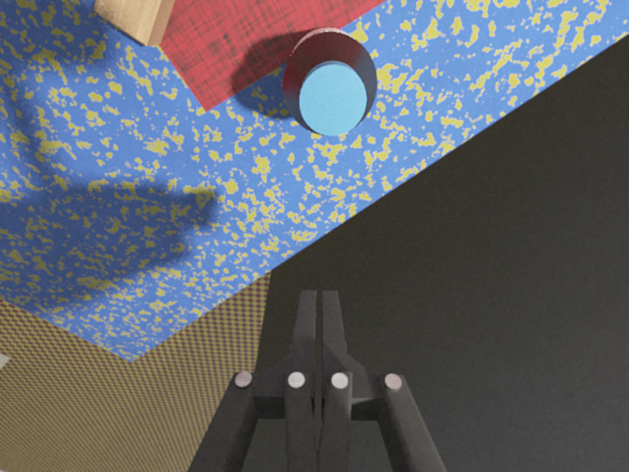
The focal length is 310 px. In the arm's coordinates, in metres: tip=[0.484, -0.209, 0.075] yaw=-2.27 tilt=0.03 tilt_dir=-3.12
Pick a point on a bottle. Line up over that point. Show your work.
Bottle: at (329, 82)
Where the gripper would land: (316, 152)
Error right in the picture ≈ 0.005 m
Error up in the picture ≈ 0.071 m
Picture right, in the arm's axes = (cos(yaw), sin(yaw)) = (cos(-2.27), sin(-2.27)) = (-0.644, -0.765)
Picture up, in the arm's axes = (-sin(yaw), cos(yaw)) = (0.765, -0.644)
Move = error right · picture right + error up · picture up = 0.005 · (-0.644, -0.765) + 0.071 · (0.765, -0.644) = (0.051, -0.050) m
Target = tip + move = (0.484, -0.209) + (0.051, -0.050) = (0.535, -0.259) m
Length of the move = √(0.051² + (-0.050)²) = 0.071 m
Already lined up (within 0.02 m)? 0.071 ≥ 0.02, so no
